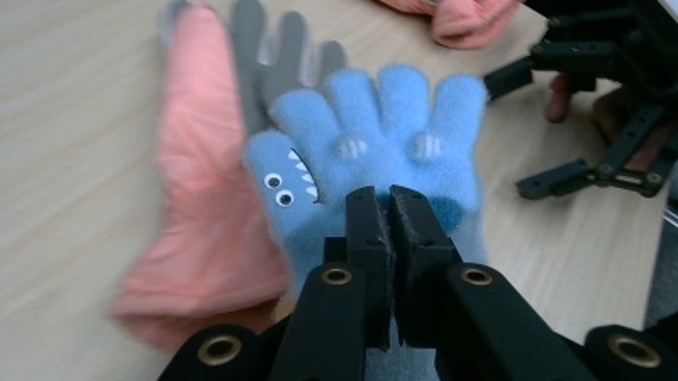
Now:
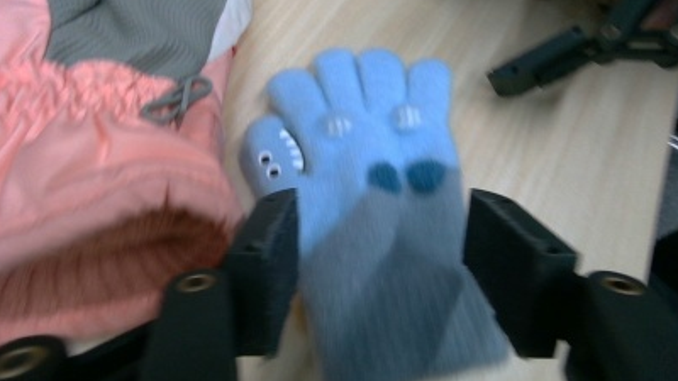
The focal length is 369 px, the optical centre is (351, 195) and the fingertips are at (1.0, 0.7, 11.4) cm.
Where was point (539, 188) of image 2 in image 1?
[555, 272]
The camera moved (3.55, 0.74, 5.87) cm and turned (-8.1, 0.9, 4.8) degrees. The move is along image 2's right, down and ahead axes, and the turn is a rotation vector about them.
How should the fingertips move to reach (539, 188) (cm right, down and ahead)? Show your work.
Match in image 1: (555, 272)
Lens distortion: small
Corrected for the turn = (555, 272) rotated by (8.1, -0.9, -4.8) degrees = (548, 202)
Parallax in y = 202 − 188 = 14 px
Pixels from centre = 202 − 195 = 7 px
Depth = (focal length × move down − pixels from centre × move ahead) ÷ parallax = (369 × 0.74 − 7 × 5.87) ÷ 14 = (273.06 − 41.09) ÷ 14 = 231.97 ÷ 14 = 16.6 cm
Right of the camera = (x − centre x) × depth ÷ focal length = (539 − 351) × 16.6 ÷ 369 = 8.5 cm
Down from the camera = (y − centre y) × depth ÷ focal length = (188 − 195) × 16.6 ÷ 369 = -0.3 cm
From the fingertips = (right, down, depth) − fingertips = (8.5, -0.3, 16.6) − (1.0, 0.7, 11.4) = (7.5, -1.0, 5.2) cm
Between the fingers? no
